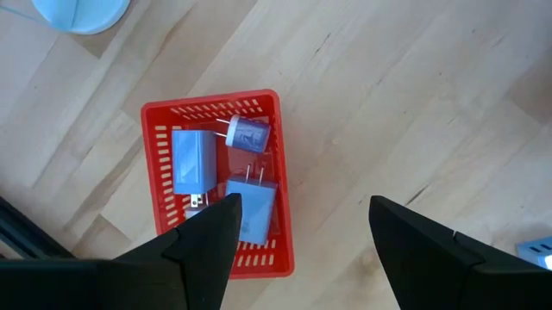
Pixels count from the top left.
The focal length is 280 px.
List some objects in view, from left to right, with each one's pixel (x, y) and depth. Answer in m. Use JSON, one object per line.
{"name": "blue box", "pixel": [194, 151], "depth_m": 0.232}
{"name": "blue box", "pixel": [257, 199], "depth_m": 0.252}
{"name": "red plastic basket", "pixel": [275, 258], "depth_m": 0.247}

